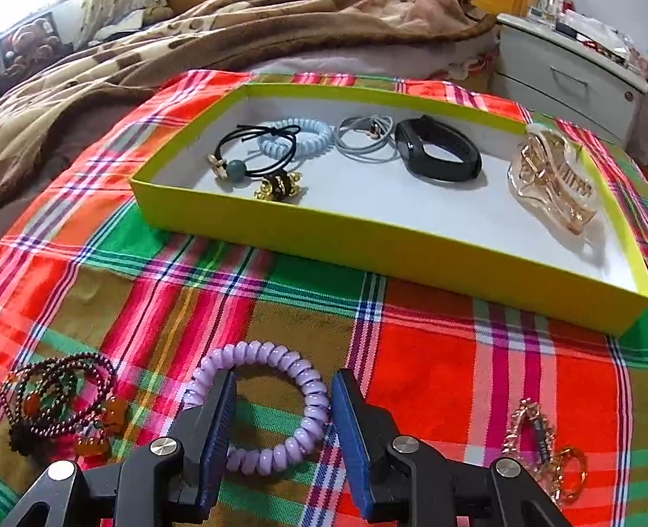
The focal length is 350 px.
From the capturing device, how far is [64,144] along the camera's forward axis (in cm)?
37.1

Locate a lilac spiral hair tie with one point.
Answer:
(267, 405)

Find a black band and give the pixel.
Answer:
(439,149)

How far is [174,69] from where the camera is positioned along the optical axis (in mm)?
448

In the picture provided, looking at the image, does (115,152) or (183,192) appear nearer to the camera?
(183,192)

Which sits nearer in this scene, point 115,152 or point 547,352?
point 547,352

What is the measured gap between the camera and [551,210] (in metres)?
0.17

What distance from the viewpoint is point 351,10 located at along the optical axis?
0.85m

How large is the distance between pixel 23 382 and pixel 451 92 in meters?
0.40

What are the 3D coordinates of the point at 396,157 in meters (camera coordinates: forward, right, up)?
(0.224, 0.050, 0.071)

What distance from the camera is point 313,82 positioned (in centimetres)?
33.3

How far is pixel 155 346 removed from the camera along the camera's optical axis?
0.440ft

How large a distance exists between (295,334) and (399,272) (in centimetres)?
5.3

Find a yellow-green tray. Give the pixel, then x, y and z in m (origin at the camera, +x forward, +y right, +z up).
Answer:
(374, 245), at (0.143, 0.021, 0.008)

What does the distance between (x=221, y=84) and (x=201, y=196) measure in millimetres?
255

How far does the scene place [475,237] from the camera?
0.574 feet

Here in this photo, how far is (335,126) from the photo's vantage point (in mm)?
258

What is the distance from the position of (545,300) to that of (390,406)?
0.09 meters

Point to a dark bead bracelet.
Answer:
(64,400)

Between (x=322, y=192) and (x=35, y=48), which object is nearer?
(x=322, y=192)

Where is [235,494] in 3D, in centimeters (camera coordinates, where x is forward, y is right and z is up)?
(9.5, -2.8, -7.7)
